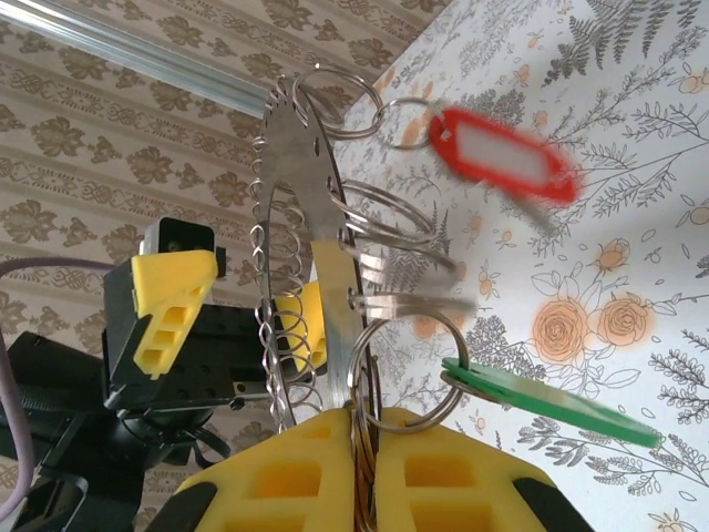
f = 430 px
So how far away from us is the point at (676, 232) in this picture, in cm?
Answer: Approximately 22.2 cm.
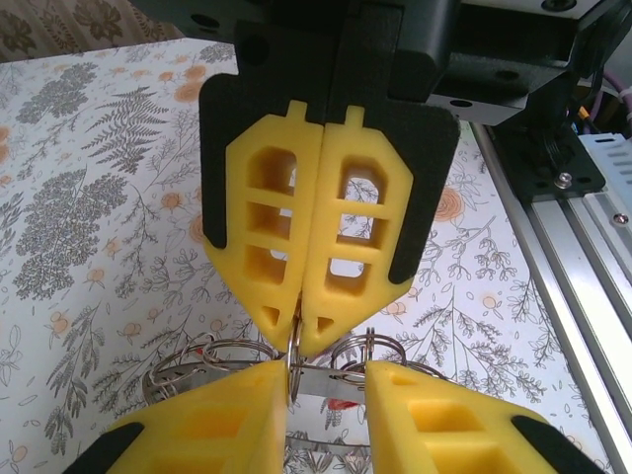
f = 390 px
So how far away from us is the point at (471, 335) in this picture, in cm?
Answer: Approximately 26.5 cm.
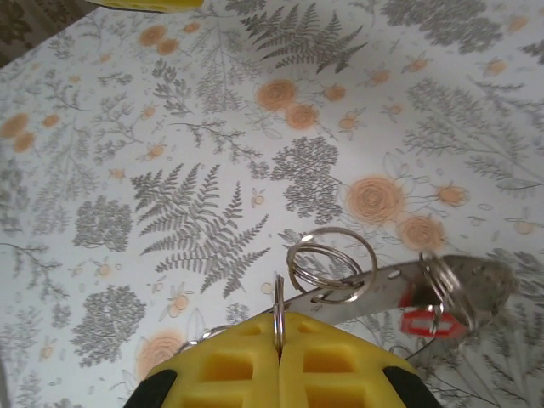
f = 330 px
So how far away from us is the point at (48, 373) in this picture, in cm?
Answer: Approximately 24.8 cm.
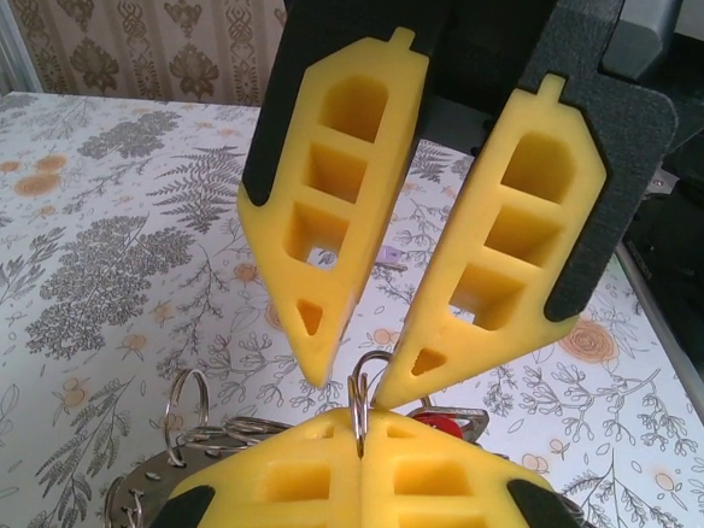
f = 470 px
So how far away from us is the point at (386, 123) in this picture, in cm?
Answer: Approximately 8.2 cm.
